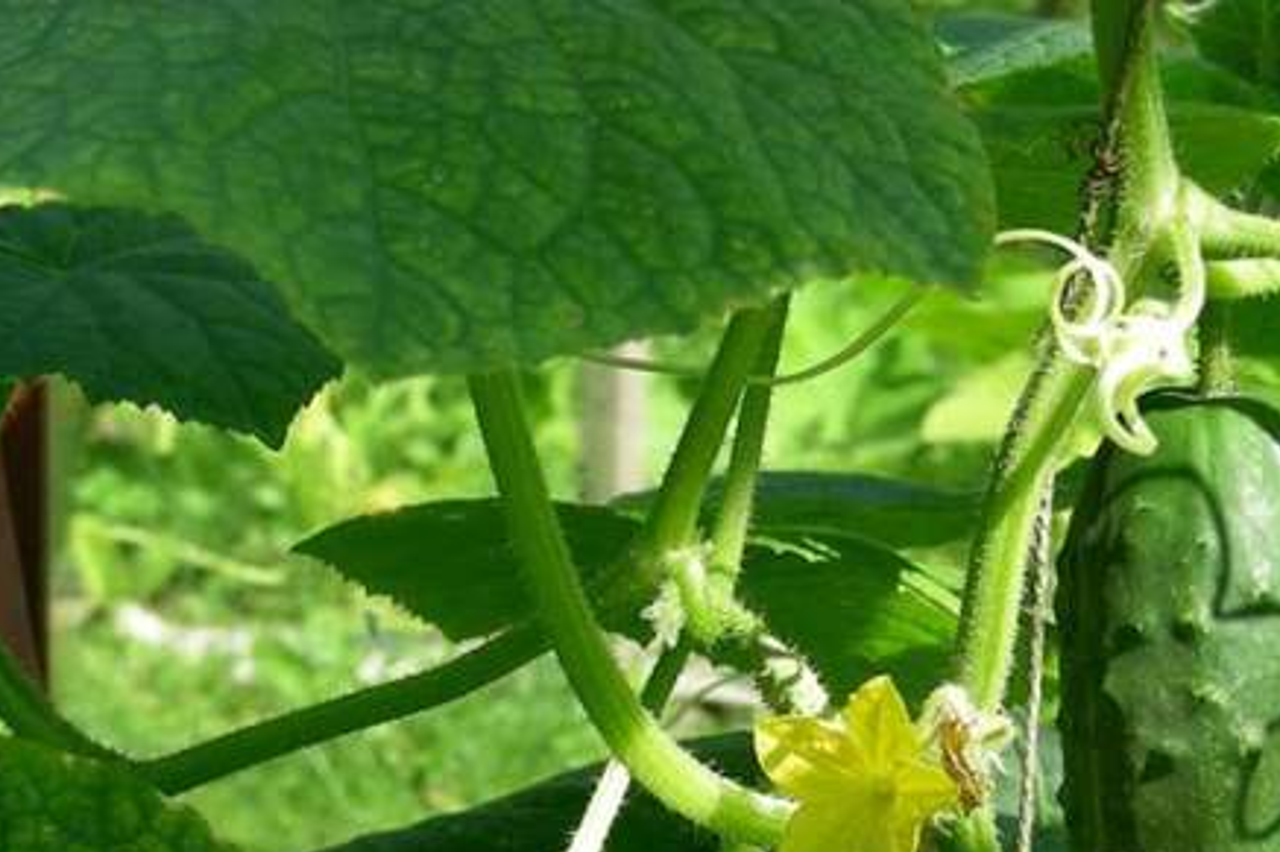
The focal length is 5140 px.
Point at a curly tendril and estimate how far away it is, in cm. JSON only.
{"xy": [1120, 332], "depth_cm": 83.4}
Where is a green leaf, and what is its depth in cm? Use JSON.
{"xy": [774, 584], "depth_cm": 109.5}
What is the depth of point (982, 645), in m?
0.854
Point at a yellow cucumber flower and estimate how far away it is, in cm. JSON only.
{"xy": [853, 791], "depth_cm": 83.9}
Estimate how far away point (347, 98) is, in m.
0.742
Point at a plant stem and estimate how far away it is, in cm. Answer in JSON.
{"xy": [590, 636], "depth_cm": 86.5}
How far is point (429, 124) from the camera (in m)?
0.741
